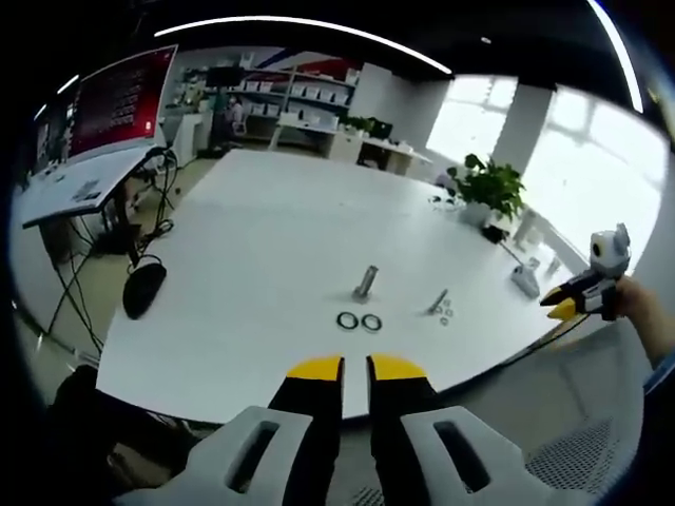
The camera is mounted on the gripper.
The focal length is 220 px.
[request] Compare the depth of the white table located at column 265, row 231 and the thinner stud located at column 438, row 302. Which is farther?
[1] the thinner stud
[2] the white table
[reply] [2]
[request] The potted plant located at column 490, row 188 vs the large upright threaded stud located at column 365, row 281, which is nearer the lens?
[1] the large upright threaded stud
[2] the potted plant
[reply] [1]
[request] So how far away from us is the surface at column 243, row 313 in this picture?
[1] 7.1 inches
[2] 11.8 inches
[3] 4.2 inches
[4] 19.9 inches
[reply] [2]
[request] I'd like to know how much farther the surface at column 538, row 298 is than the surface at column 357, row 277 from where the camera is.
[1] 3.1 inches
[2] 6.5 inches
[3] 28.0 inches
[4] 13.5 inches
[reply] [2]
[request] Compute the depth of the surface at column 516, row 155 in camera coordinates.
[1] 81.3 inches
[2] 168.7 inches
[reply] [1]
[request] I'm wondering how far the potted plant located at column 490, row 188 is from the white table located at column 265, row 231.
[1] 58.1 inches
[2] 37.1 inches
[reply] [2]
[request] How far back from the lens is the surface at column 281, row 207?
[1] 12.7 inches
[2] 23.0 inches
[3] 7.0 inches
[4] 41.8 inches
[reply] [2]
